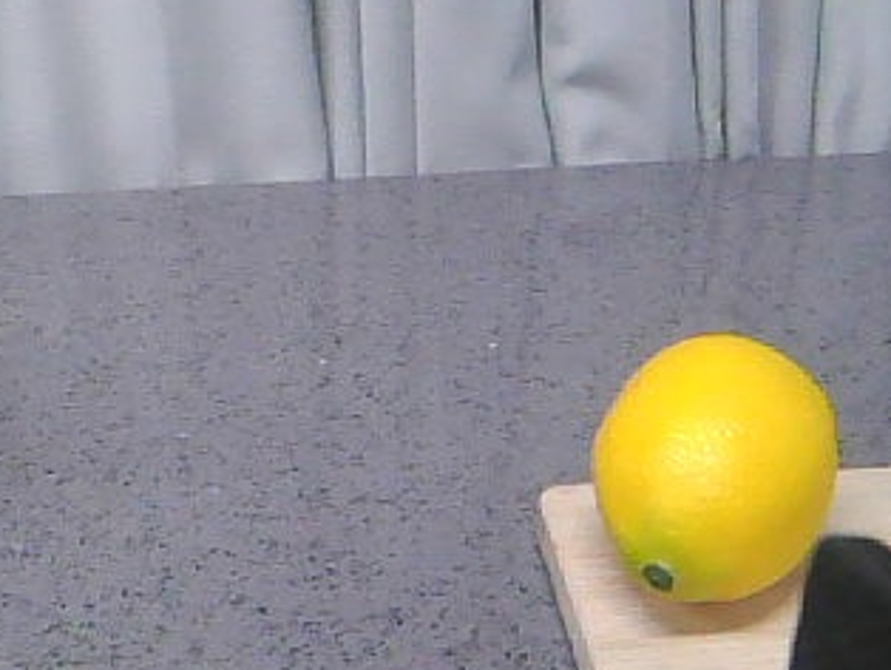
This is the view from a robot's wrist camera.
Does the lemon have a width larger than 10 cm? No
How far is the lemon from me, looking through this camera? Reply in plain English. In camera coordinates, the lemon has a depth of 38.0 cm.
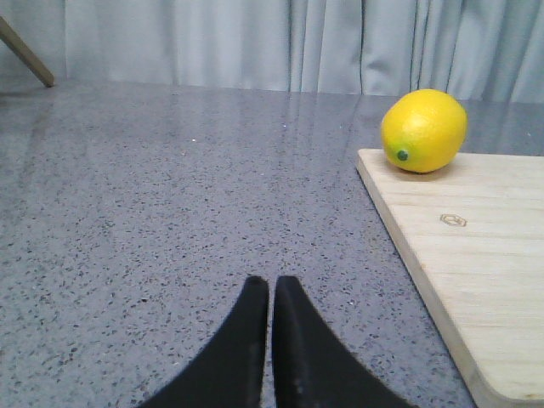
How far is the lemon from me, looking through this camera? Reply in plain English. In camera coordinates, the lemon has a depth of 32.6 cm.
